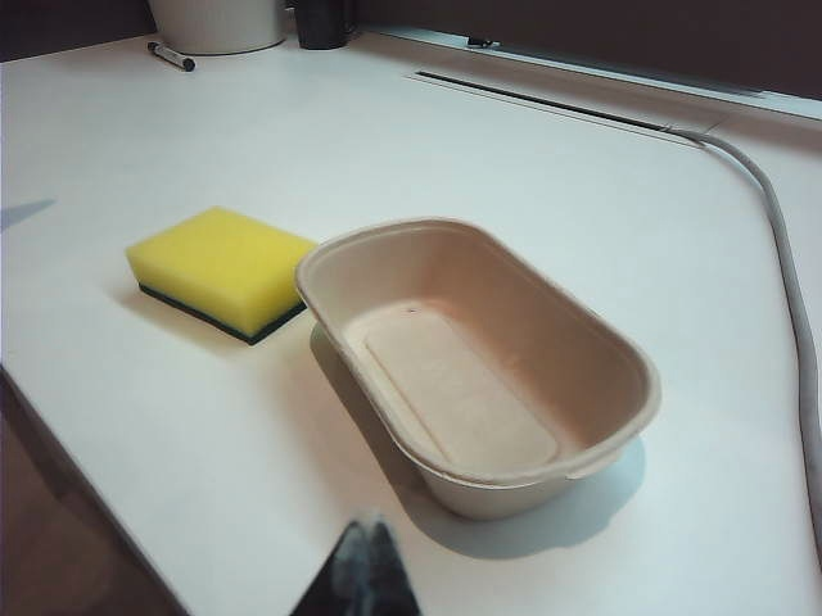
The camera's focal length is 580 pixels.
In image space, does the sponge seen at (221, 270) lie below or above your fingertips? above
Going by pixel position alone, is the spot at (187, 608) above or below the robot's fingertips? below
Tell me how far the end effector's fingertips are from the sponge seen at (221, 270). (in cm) 27.2 cm
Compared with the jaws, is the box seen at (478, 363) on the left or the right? right
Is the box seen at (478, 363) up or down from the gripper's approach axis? down
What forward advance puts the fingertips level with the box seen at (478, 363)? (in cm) 18.9 cm
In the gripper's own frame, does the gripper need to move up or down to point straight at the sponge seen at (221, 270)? down
